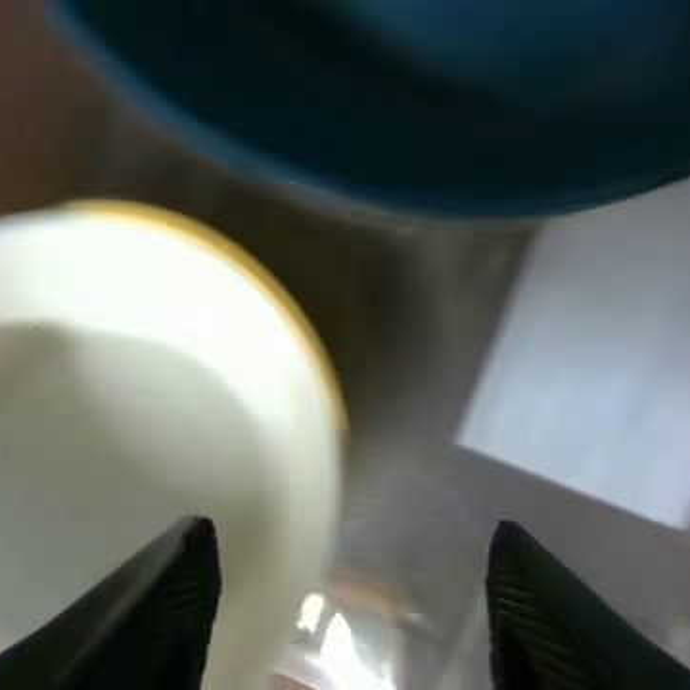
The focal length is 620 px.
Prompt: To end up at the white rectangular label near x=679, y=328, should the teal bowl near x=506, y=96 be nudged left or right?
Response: Right.

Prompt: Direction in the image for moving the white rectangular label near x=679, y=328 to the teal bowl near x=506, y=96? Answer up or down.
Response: Up.

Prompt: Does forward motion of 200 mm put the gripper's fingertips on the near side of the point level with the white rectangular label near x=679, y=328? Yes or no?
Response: No.

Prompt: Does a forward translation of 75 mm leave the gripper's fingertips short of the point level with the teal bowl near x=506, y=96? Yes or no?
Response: Yes.

